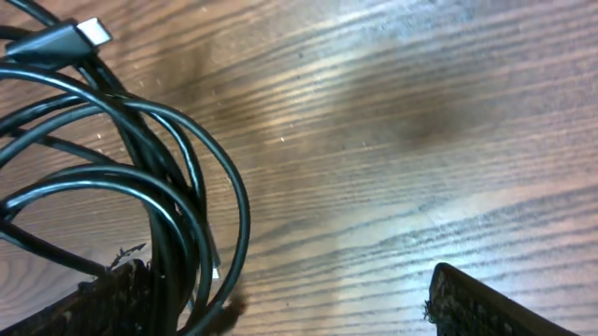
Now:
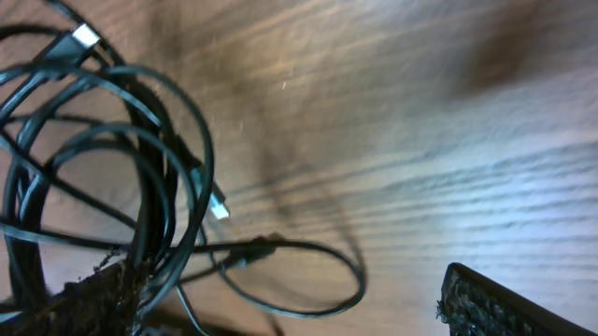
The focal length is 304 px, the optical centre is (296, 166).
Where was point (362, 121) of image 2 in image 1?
[358, 175]
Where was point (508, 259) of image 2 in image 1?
hidden
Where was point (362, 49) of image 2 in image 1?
[360, 107]
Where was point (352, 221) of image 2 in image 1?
[344, 281]
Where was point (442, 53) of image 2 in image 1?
[433, 113]
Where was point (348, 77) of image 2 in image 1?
[346, 133]
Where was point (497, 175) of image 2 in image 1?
[487, 226]
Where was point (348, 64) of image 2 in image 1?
[347, 121]
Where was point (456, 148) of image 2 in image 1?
[448, 200]
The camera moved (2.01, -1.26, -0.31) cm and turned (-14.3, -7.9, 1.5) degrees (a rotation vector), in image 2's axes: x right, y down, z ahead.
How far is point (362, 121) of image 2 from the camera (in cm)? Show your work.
In image 1: (358, 175)
Lens distortion: small
Corrected for the turn = (358, 175) rotated by (14.3, 7.9, -1.5) degrees = (405, 94)
Disparity in x = 405 - 362 = 43 px
Pixels from centre = 405 - 296 = 109 px
Depth = (focal length * move right - pixels from centre * move ahead) / disparity = (304 * 2.01 - 109 * (-0.31)) / 43 = (611.04 - (-33.79)) / 43 = 644.83 / 43 = 15.0 cm
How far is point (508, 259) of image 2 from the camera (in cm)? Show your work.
In image 1: hidden, so can't triangulate
Depth: about 15.2 cm
